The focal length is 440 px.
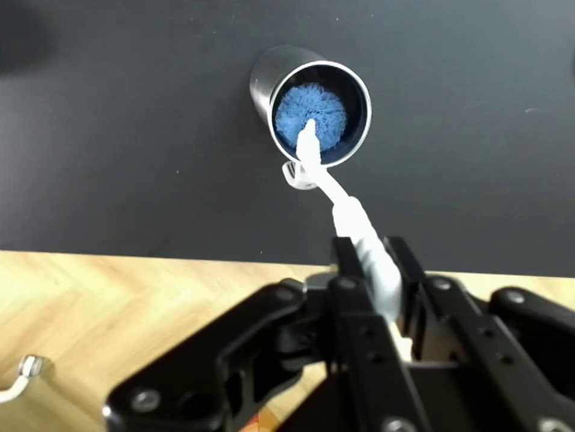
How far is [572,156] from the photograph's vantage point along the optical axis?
0.645m

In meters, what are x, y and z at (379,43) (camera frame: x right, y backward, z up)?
(0.118, -0.562, 0.220)

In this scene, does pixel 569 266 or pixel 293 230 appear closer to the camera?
pixel 293 230

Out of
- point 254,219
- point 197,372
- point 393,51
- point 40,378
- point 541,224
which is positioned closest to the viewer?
point 197,372

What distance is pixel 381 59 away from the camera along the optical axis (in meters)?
0.569

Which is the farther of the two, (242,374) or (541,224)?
(541,224)

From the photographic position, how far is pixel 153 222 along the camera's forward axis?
0.606 meters

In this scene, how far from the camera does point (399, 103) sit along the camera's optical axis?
23.24 inches

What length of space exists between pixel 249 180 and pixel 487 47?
0.361 meters

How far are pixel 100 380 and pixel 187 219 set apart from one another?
119.5cm

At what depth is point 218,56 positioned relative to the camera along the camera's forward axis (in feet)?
1.792

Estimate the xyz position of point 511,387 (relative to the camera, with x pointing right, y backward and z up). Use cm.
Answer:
(4.0, -7.8, -3.1)

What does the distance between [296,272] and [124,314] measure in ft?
1.919

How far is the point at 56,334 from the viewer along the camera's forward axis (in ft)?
4.756

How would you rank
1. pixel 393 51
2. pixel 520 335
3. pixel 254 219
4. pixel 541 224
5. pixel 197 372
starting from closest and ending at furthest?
1. pixel 197 372
2. pixel 520 335
3. pixel 393 51
4. pixel 254 219
5. pixel 541 224

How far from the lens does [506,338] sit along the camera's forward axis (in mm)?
96

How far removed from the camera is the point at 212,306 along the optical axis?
1484mm

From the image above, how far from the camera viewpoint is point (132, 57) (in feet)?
1.758

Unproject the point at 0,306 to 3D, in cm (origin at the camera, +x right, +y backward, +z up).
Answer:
(-90.3, -139.2, -28.4)

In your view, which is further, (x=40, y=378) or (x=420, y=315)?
(x=40, y=378)

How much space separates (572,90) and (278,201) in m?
0.437

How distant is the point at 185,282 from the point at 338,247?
53.04 inches

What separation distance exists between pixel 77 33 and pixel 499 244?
2.143 feet
